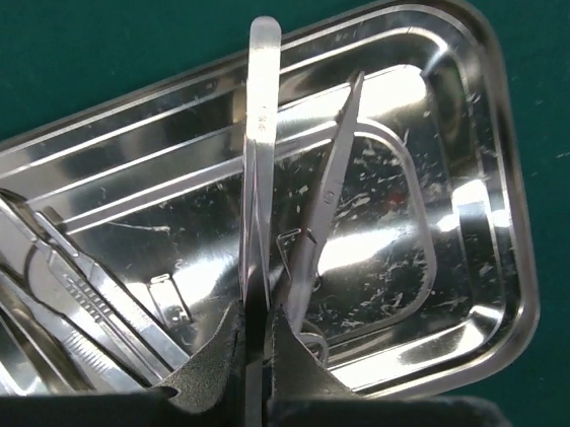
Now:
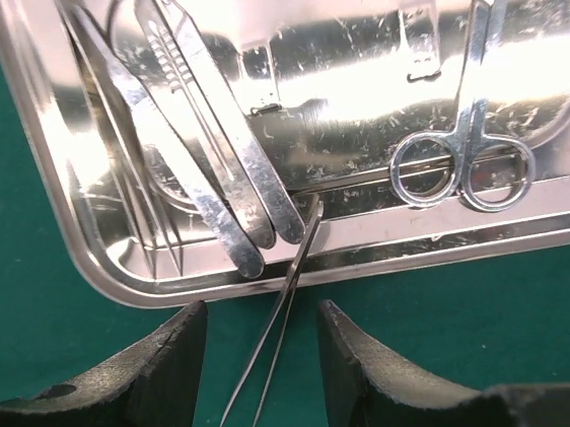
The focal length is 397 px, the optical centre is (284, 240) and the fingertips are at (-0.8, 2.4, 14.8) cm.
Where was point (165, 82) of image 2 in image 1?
[87, 316]
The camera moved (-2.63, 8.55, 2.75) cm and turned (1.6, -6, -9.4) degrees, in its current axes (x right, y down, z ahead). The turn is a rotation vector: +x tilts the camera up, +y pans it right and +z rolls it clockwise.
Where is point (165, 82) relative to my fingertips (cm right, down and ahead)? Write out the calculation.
Match in image 1: (87, 316)
Lens distortion: small
With the camera's turn undone = (87, 316) rotated by (-1.6, 6, 9.4) degrees = (125, 295)
Parallax in y = 295 - 82 = 213 px
Pixels from centre = 295 - 240 = 55 px
Depth = (focal length * move down - pixels from centre * move ahead) / parallax = (397 * 8.55 - 55 * 2.75) / 213 = (3394.35 - 151.25) / 213 = 3243.1 / 213 = 15.2 cm
Right of the camera = (x - centre x) * depth / focal length = (165 - 284) * 15.2 / 397 = -4.6 cm
Down from the camera = (y - centre y) * depth / focal length = (82 - 240) * 15.2 / 397 = -6.0 cm
From the fingertips = (right, down, depth) - fingertips = (-4.6, -6.0, 15.2) - (-0.8, 2.4, 14.8) = (-3.8, -8.4, 0.4) cm
If I closed now, would that point be between the fingertips? no
